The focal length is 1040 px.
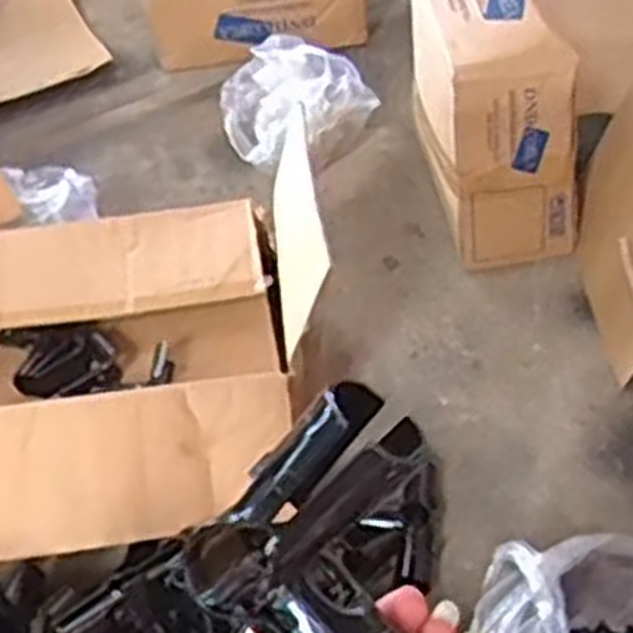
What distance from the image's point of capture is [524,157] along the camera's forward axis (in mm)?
1120

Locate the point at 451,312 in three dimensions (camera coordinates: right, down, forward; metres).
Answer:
(0.159, -0.004, 1.204)

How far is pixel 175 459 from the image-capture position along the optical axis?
3.189 ft

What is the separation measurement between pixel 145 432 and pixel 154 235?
0.280 m

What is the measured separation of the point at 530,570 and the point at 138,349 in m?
0.496

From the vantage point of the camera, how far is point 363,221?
1.343m

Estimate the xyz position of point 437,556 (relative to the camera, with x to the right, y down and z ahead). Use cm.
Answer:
(11.2, 22.0, 95.9)

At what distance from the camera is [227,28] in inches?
64.28

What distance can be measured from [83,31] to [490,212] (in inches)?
33.49

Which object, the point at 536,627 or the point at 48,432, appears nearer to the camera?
the point at 536,627

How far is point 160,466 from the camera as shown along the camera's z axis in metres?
0.973

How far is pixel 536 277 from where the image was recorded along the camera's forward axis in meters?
1.212

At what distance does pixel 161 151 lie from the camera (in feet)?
4.940

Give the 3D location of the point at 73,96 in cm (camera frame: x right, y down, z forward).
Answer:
(-36.6, -33.8, 165.0)

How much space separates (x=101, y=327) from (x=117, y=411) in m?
0.167

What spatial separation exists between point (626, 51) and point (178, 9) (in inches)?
26.74

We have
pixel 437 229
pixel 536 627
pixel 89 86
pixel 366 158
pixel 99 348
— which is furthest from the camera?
pixel 89 86

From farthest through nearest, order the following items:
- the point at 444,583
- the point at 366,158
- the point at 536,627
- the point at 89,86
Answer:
the point at 89,86 → the point at 366,158 → the point at 444,583 → the point at 536,627

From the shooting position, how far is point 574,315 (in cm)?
117.0

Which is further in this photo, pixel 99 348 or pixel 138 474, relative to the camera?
pixel 99 348

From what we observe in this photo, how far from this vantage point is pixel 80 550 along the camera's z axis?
965 mm

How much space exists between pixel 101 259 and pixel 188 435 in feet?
0.907

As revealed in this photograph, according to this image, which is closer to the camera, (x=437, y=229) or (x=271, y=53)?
(x=437, y=229)
